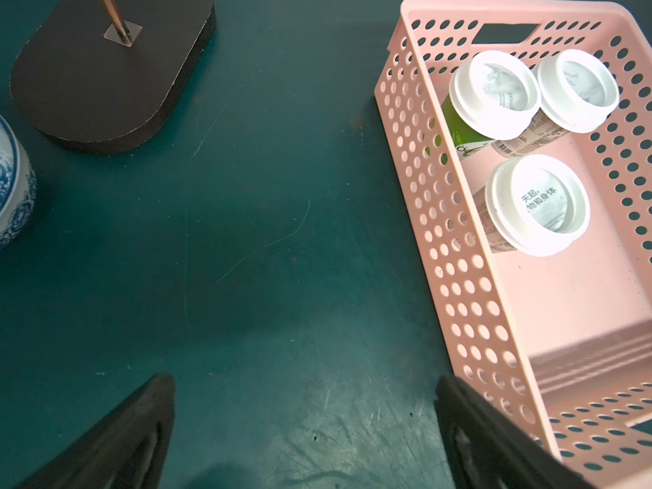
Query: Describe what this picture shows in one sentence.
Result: A gripper's two dark fingers reach over a scuffed dark green table, with a pink perforated basket holding white-lidded containers on the right, and a black rounded base and part of a blue-and-white patterned ceramic item on the left.
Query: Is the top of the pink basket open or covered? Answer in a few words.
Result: Open at the top
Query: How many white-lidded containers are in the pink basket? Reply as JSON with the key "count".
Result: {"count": 3}
Query: Nearer to camera: the basket at (580, 305), or the spot at (504, 193)?
Result: spot at (504, 193)
